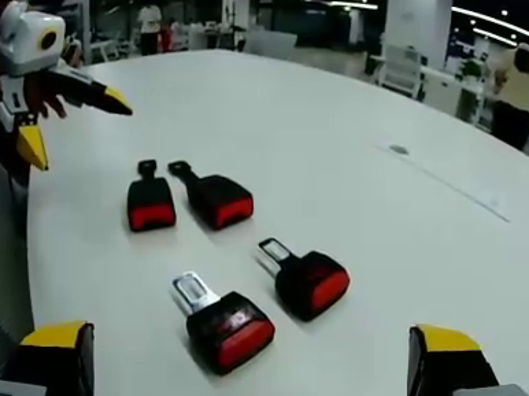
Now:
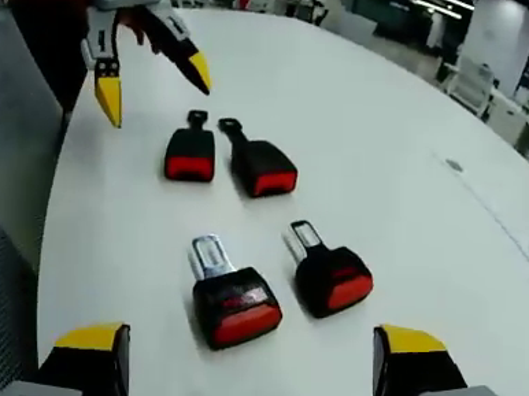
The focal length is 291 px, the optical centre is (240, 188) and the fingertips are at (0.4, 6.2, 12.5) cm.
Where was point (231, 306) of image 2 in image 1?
[225, 330]
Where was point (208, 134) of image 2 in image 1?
[162, 181]
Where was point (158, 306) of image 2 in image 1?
[158, 349]
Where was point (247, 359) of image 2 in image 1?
[253, 375]
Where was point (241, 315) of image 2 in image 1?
[237, 336]
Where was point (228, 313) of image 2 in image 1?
[224, 337]
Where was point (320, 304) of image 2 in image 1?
[305, 309]
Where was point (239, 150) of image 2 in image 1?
[193, 189]
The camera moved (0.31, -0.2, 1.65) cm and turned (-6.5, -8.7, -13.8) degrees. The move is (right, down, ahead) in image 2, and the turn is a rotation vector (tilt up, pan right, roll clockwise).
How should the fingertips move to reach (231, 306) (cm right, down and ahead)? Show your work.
In image 1: (225, 330)
Lens distortion: too large to triangulate
Depth by eye ≈ 17.2 cm
Right of the camera ≈ -0.6 cm
Down from the camera ≈ 7.4 cm
From the fingertips = (right, down, depth) - fingertips = (-0.6, 7.4, 17.2) - (0.4, 6.2, 12.5) = (-1.0, 1.2, 4.7) cm
If I closed now, would that point be between the fingertips? no
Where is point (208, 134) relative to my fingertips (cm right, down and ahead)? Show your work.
In image 1: (162, 181)
Lens distortion: small
With the camera's turn undone = (162, 181) rotated by (6.5, 8.7, 13.8) degrees = (215, 136)
Shift in x = 215 - 208 = 7 px, too small to triangulate
Depth by eye ≈ 31.8 cm
Right of the camera = (x - centre x) × depth / focal length = (208 - 240) × 31.8 / 291 = -3.5 cm
Down from the camera = (y - centre y) × depth / focal length = (134 - 188) × 31.8 / 291 = -5.9 cm
From the fingertips = (right, down, depth) - fingertips = (-3.5, -5.9, 31.8) - (0.4, 6.2, 12.5) = (-3.9, -12.1, 19.3) cm
If I closed now, would that point be between the fingertips? no
